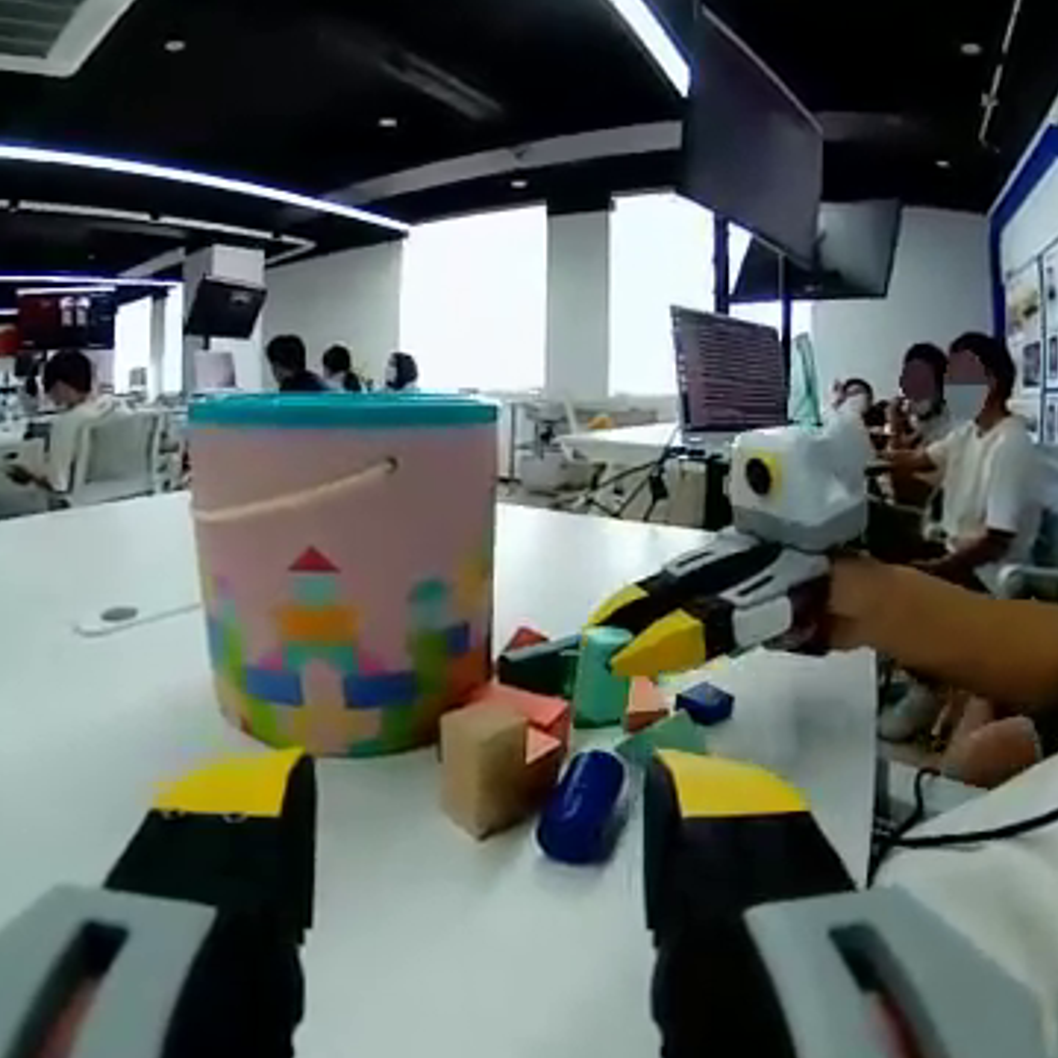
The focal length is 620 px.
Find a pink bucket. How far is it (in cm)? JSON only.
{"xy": [342, 504], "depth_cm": 30.6}
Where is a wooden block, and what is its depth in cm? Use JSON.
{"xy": [486, 739], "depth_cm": 25.8}
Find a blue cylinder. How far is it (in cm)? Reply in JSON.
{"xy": [577, 833], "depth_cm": 24.1}
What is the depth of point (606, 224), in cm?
467.1
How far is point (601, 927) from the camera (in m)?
0.21
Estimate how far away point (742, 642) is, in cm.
29.1
